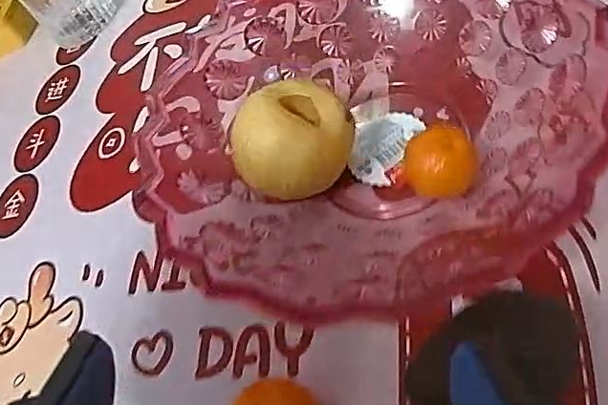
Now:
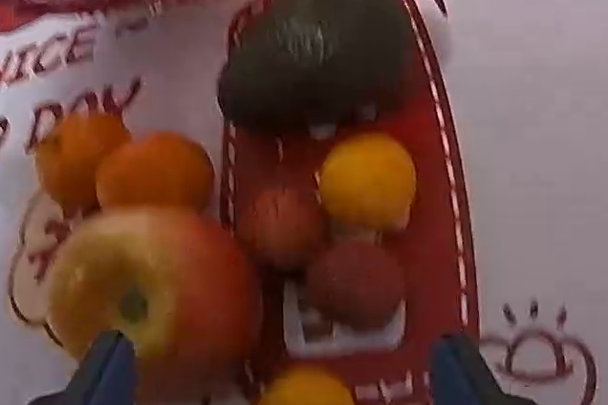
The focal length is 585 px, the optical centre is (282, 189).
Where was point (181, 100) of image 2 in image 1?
[355, 355]
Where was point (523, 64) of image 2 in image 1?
out of view
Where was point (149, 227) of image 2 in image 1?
out of view
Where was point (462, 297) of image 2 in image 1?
out of view
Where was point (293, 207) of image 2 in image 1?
out of view
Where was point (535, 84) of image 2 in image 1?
out of view
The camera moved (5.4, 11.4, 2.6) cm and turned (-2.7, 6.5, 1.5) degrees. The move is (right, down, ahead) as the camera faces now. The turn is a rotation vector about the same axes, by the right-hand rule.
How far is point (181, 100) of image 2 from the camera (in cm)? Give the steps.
Match in image 1: (355, 355)
Lens distortion: too large to triangulate
Depth ≈ 27.2 cm
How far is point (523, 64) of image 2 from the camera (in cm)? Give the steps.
Match in image 1: out of view, so can't triangulate
Depth ≈ 22.6 cm
